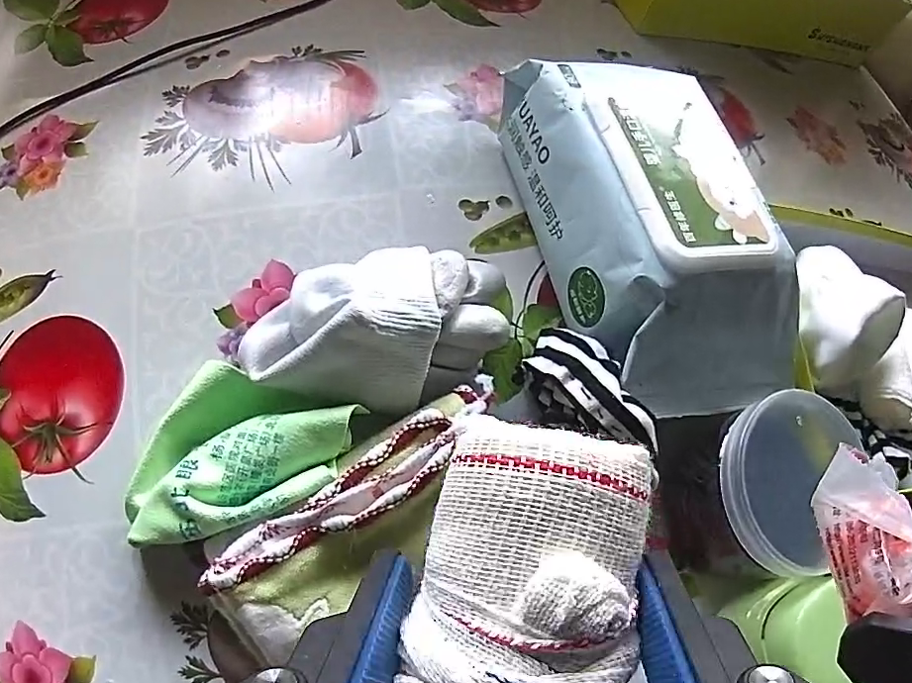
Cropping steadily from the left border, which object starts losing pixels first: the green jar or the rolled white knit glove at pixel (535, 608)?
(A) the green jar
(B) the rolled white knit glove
(B)
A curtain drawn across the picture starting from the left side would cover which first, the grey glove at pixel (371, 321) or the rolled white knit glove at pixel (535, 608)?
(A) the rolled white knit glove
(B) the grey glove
(B)
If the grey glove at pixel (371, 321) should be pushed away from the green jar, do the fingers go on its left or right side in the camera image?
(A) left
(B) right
(B)
